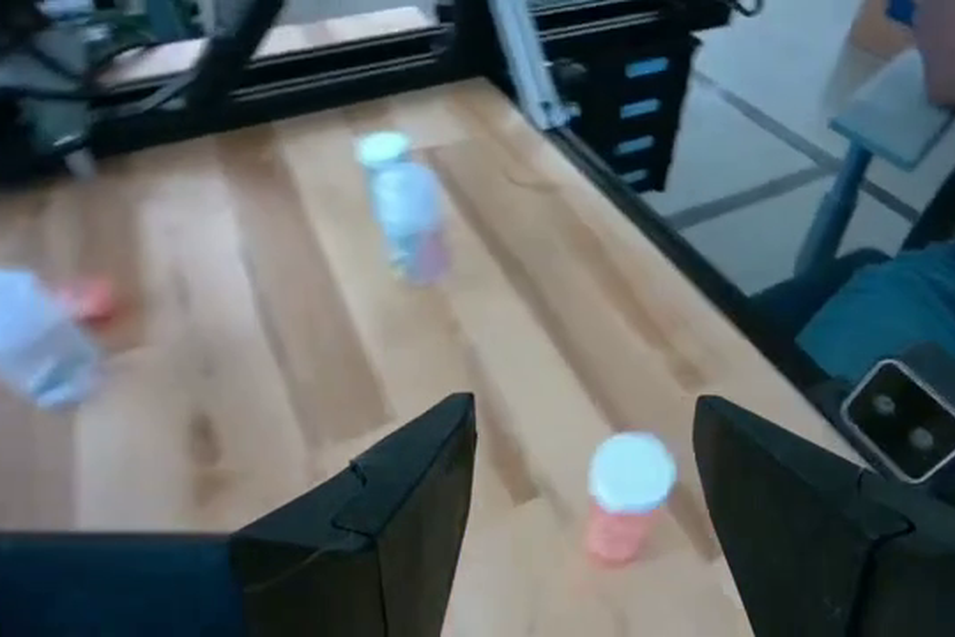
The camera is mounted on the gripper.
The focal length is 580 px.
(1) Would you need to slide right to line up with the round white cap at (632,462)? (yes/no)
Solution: Yes
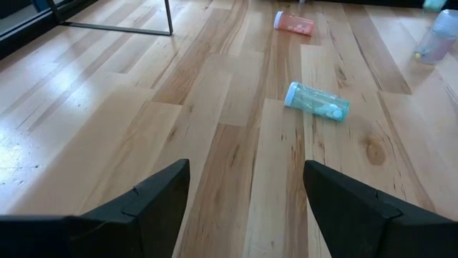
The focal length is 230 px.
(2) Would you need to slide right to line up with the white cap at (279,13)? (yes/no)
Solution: Yes
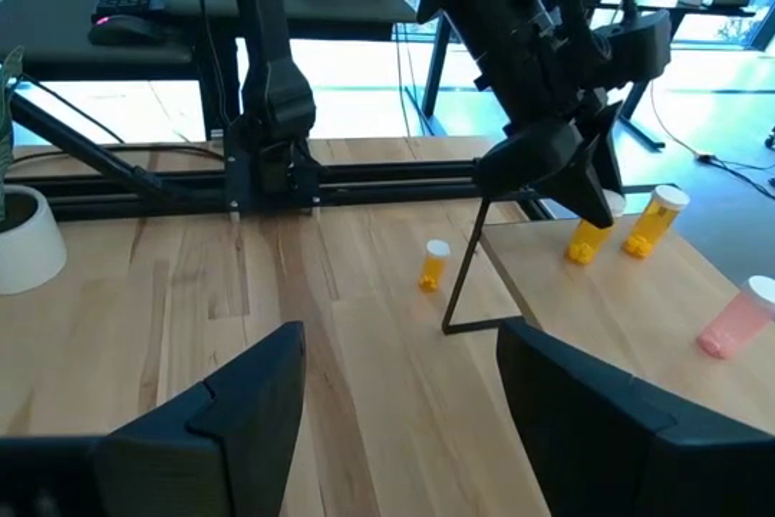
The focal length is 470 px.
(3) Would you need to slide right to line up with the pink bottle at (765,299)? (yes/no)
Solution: Yes
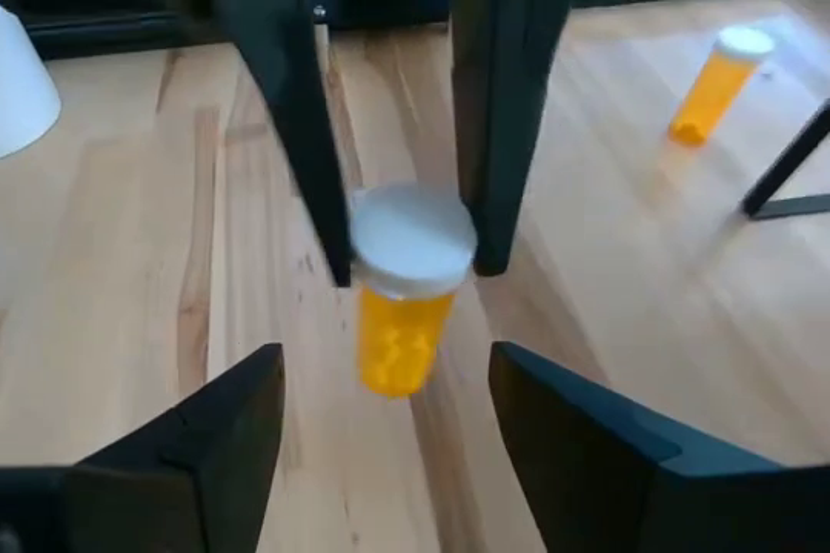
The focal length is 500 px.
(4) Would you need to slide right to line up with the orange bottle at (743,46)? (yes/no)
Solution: Yes
